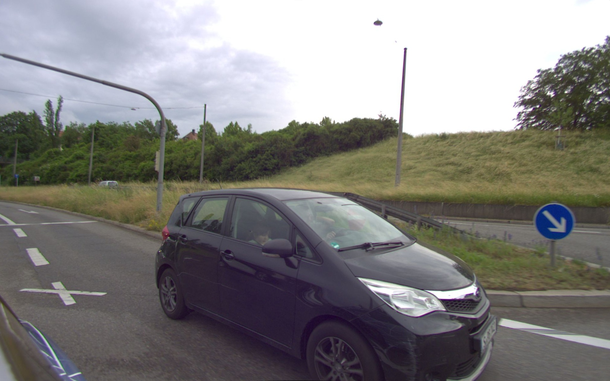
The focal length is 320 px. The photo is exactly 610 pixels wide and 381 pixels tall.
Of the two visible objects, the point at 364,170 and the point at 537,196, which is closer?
the point at 537,196

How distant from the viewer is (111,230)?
12964mm

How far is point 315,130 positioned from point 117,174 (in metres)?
37.7

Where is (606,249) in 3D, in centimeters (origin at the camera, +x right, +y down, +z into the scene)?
(463, 88, 480)

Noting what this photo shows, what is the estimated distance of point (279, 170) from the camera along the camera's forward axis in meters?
38.9

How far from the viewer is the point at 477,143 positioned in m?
30.3

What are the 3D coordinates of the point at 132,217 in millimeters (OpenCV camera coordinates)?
(-7455, 1216, 14133)

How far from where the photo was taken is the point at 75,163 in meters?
68.8

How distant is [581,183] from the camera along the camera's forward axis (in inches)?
764

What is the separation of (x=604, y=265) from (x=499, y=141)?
29167mm

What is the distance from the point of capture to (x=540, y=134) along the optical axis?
30440 mm

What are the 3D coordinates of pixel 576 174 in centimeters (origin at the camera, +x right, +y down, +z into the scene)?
(1820, -94, 2086)

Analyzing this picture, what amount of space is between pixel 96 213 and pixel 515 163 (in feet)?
97.3

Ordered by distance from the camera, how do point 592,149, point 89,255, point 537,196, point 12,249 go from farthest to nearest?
1. point 592,149
2. point 537,196
3. point 12,249
4. point 89,255

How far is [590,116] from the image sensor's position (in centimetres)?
3129

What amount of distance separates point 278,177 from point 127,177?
32.3m

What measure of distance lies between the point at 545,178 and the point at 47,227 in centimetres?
2814

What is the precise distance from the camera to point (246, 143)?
4823 centimetres

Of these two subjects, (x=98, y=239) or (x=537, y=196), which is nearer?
(x=98, y=239)

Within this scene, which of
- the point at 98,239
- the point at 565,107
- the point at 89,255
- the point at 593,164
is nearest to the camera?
the point at 89,255

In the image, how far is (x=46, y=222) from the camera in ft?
53.7

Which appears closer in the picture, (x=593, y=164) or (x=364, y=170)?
(x=593, y=164)

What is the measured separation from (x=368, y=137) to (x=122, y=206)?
96.7 feet
